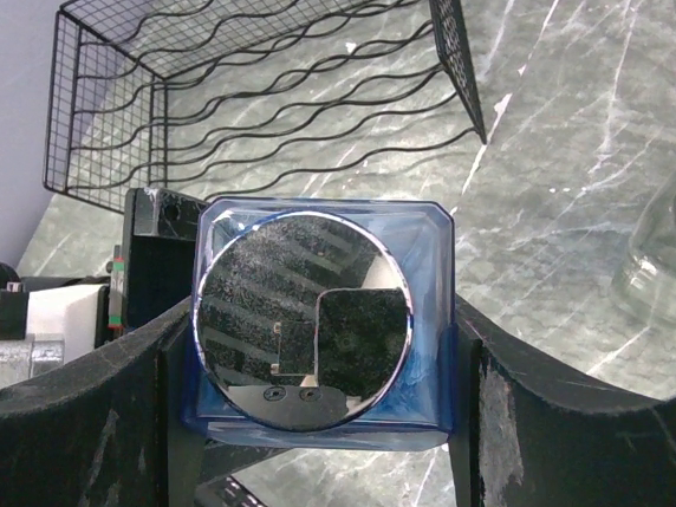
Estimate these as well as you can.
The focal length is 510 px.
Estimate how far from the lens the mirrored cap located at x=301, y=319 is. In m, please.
It's about 0.107 m away.

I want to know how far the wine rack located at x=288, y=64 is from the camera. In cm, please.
About 56.4 cm from the camera.

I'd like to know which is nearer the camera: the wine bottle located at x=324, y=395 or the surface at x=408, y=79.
Going with the wine bottle located at x=324, y=395.

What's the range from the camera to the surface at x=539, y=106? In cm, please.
It's 43.8 cm away.

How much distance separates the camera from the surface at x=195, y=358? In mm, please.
Roughly 118 mm.

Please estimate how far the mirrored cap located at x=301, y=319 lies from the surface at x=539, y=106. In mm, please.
About 404 mm.

